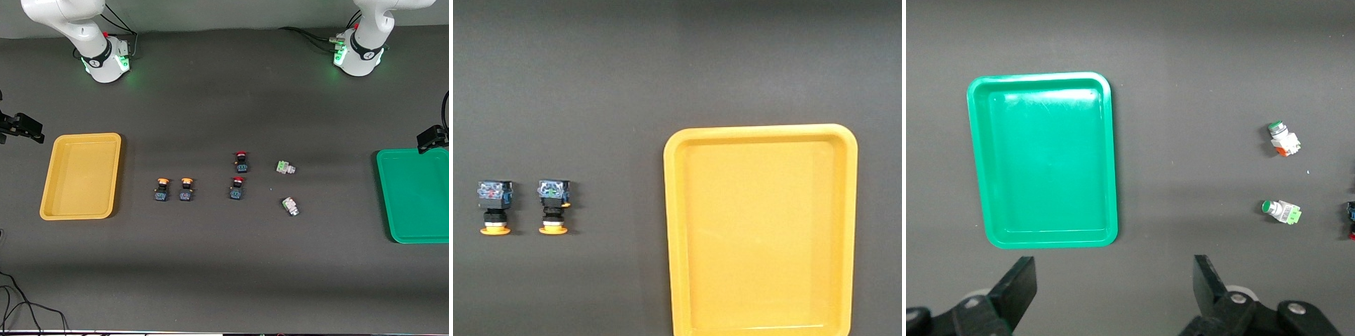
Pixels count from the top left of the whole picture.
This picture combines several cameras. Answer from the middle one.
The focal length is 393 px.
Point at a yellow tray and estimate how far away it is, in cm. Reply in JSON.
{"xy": [760, 238], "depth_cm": 58.6}
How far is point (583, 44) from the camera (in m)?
0.541
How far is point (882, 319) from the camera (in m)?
0.610
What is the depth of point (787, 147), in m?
0.560
